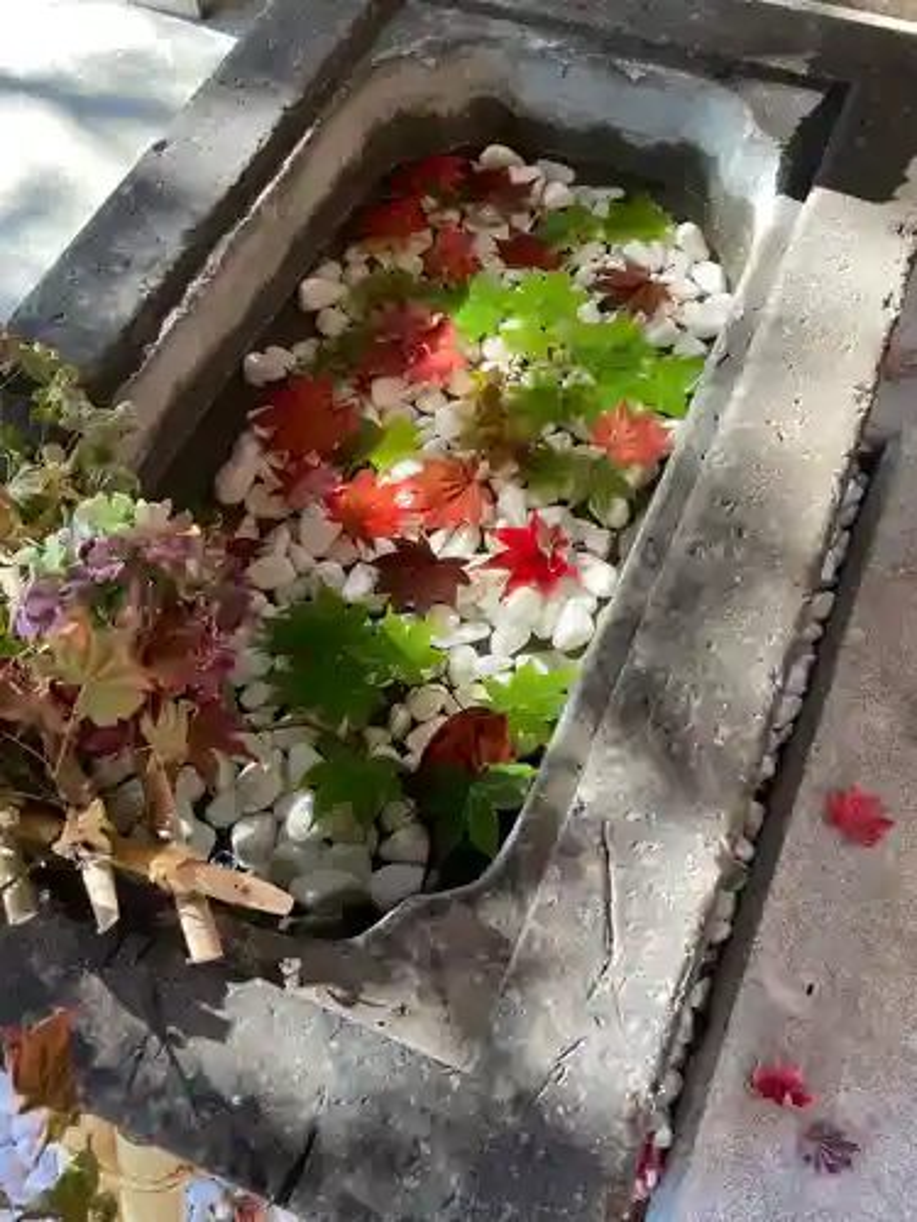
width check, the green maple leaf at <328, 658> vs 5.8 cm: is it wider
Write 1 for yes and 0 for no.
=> 1
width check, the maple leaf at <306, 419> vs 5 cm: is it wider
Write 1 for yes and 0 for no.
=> 1
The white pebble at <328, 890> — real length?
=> about 5 cm
